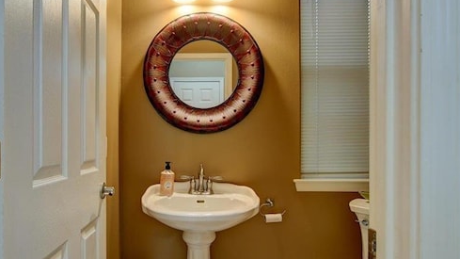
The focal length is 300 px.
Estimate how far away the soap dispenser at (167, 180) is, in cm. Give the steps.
Endpoints: (168, 161), (166, 196)
Physical size ≈ 20.4 cm
Apparent size = √((168 − 166)² + (196 − 161)²) = 35 px
Distance from the camera = focal length × physical size / apparent size = 300 × 20.4 / 35 = 174.9 cm
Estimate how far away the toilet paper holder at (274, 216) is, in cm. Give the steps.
Endpoints: (260, 212), (285, 212)
Physical size ≈ 15.4 cm
Apparent size = 285 − 260 = 25 px
Distance from the camera = focal length × physical size / apparent size = 300 × 15.4 / 25 = 184.8 cm
